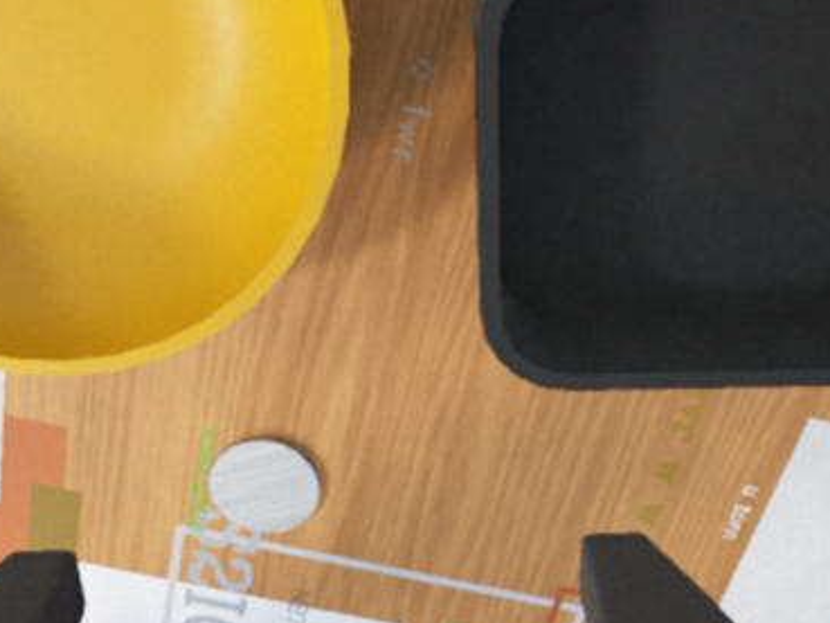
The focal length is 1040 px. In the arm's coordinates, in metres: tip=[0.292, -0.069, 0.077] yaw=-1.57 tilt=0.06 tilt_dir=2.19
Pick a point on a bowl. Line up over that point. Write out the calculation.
Bowl: at (25, 84)
Spot straight below the gripper: (381, 280)
Offset right in the picture ~ -0.062 m
Offset up in the picture ~ 0.041 m
Picture right, in the arm's axes = (cos(yaw), sin(yaw)) = (cos(-1.57), sin(-1.57)) = (0.001, -1.000)
Picture up, in the arm's axes = (-sin(yaw), cos(yaw)) = (1.000, 0.001)
Move = offset right * picture right + offset up * picture up = -0.062 * (0.001, -1.000) + 0.041 * (1.000, 0.001) = (0.041, 0.062) m
Goal = tip + move = (0.292, -0.069) + (0.041, 0.062) = (0.333, -0.007) m
Length of the move = sqrt(0.041**2 + 0.062**2) = 0.074 m
Lined up to begin with (within 0.02 m)? 0.074 >= 0.02, so no
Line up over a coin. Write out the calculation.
Coin: at (264, 484)
Spot straight below the gripper: (381, 280)
Offset right in the picture ~ -0.028 m
Offset up in the picture ~ -0.048 m
Picture right, in the arm's axes = (cos(yaw), sin(yaw)) = (cos(-1.57), sin(-1.57)) = (0.001, -1.000)
Picture up, in the arm's axes = (-sin(yaw), cos(yaw)) = (1.000, 0.001)
Move = offset right * picture right + offset up * picture up = -0.028 * (0.001, -1.000) + (-0.048) * (1.000, 0.001) = (-0.048, 0.028) m
Goal = tip + move = (0.292, -0.069) + (-0.048, 0.028) = (0.244, -0.041) m
Length of the move = sqrt((-0.048)**2 + 0.028**2) = 0.056 m
Lined up to begin with (within 0.02 m)? 0.056 >= 0.02, so no
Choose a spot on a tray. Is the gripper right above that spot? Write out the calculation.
Tray: at (761, 140)
Spot straight below the gripper: (381, 280)
Offset right in the picture ~ 0.071 m
Offset up in the picture ~ 0.028 m
Picture right, in the arm's axes = (cos(yaw), sin(yaw)) = (cos(-1.57), sin(-1.57)) = (0.001, -1.000)
Picture up, in the arm's axes = (-sin(yaw), cos(yaw)) = (1.000, 0.001)
Move = offset right * picture right + offset up * picture up = 0.071 * (0.001, -1.000) + 0.028 * (1.000, 0.001) = (0.028, -0.071) m
Goal = tip + move = (0.292, -0.069) + (0.028, -0.071) = (0.320, -0.140) m
Length of the move = sqrt(0.028**2 + (-0.071)**2) = 0.076 m
Lined up (within 0.02 m)? 0.076 >= 0.02, so no
